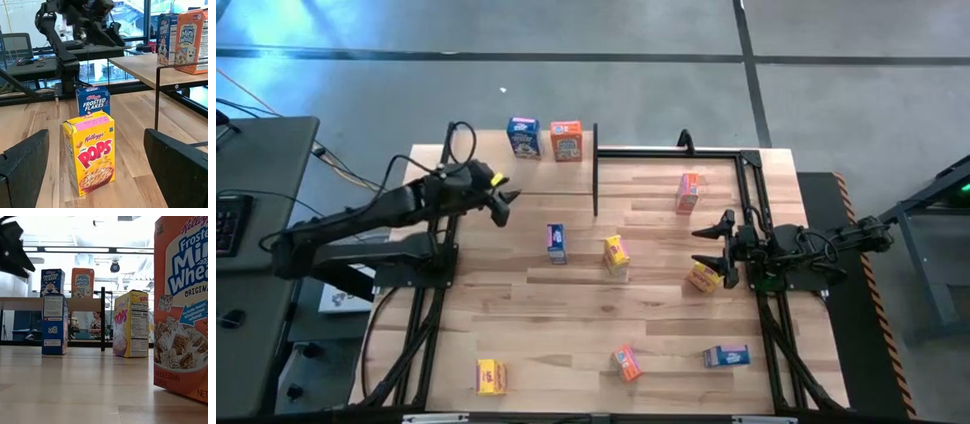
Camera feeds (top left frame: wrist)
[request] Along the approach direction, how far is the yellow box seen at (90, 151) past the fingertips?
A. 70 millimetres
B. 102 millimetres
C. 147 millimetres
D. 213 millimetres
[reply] C.
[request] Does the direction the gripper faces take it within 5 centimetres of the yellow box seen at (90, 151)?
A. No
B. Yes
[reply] A.
